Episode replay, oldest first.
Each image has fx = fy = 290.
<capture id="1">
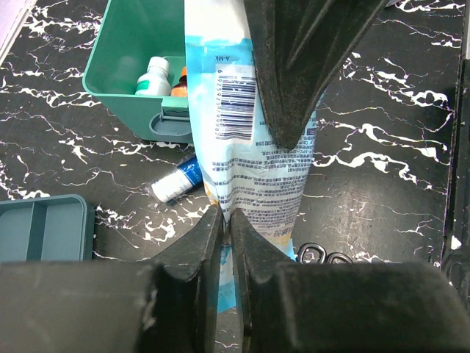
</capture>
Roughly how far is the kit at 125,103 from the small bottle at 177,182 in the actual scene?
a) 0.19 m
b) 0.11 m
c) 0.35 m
b

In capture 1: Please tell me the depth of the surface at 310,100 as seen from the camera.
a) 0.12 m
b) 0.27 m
a

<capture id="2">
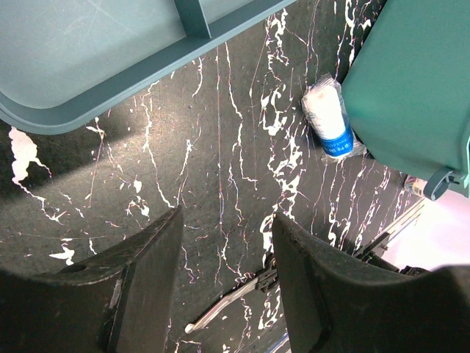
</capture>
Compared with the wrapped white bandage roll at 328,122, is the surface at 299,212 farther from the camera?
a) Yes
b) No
a

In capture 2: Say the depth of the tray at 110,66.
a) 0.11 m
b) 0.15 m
b

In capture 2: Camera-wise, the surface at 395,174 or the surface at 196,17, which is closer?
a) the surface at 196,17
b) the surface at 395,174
a

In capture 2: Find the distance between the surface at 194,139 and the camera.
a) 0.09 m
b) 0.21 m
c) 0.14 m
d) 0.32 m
b

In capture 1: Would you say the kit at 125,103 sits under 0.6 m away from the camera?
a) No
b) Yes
b

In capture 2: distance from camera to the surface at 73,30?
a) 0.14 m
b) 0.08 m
a

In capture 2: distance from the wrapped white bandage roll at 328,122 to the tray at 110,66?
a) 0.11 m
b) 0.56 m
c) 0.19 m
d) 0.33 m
c

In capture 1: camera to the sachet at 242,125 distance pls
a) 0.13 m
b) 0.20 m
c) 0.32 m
a

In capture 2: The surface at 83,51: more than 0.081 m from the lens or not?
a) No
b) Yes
b

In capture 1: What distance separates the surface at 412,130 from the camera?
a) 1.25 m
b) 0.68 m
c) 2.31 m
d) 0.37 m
d

